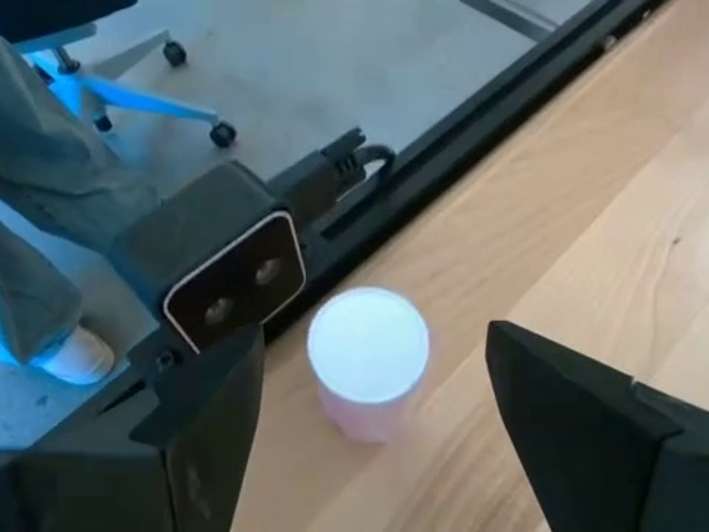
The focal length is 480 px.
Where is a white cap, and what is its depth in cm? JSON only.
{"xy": [368, 355], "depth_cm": 10.2}
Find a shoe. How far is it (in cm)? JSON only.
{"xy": [68, 355], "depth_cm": 95.9}
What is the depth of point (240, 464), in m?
0.09
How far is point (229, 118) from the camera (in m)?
1.36
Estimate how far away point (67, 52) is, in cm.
126.2
